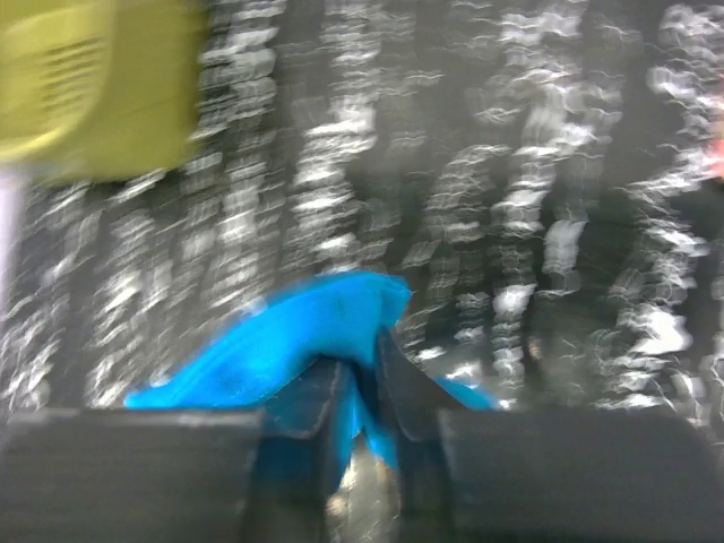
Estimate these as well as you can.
Range to the spot at pixel <494, 442> (millimetres)?
=> 33 mm.
Please report the distance between the lens and the spot at pixel <183, 184>. Report lengths in millimetres.
=> 548 mm.
what depth is the spot at pixel <401, 422> at
Report lengths in millimetres.
=> 72 mm.
i need the depth for the spot at pixel <669, 105>
Report lengths in millimetres.
=> 382 mm.
Estimate the camera's range to the spot at pixel <506, 63>. Report lengths in millimetres.
=> 428 mm.
Range to the spot at pixel <384, 519> (millimetres)?
=> 447 mm.
Compute the depth of the spot at pixel <481, 70> in camera coordinates. Report lengths in millimetres.
=> 436 mm.
Estimate, in the real 3D scene, the distance from the spot at pixel <506, 63> to the spot at pixel <481, 70>. Report lengths in millimetres.
=> 24 mm.
